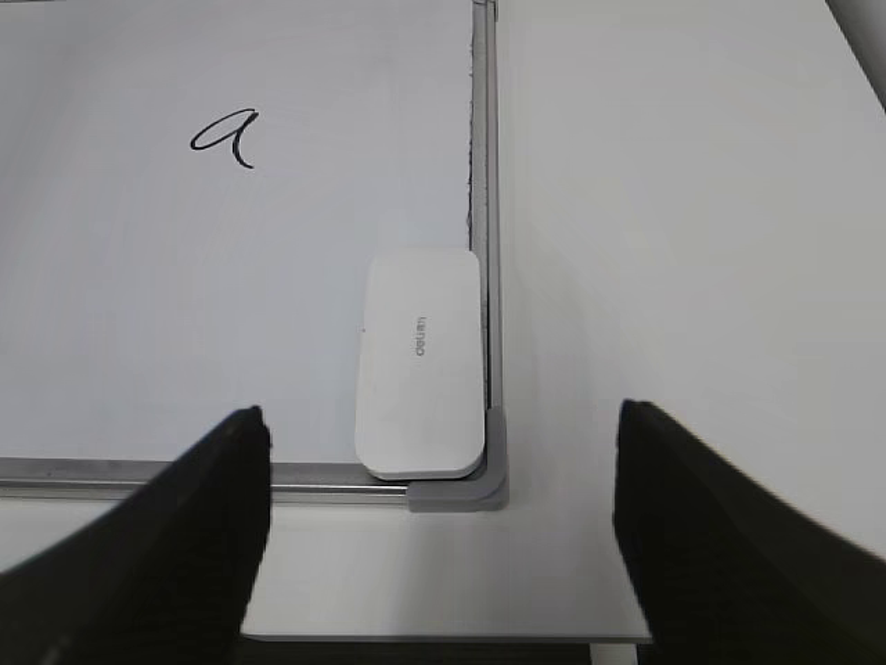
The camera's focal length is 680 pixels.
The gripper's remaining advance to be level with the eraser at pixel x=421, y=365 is 7.9 inches.
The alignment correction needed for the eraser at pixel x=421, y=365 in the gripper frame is 0.2 inches to the left and 3.7 inches down.
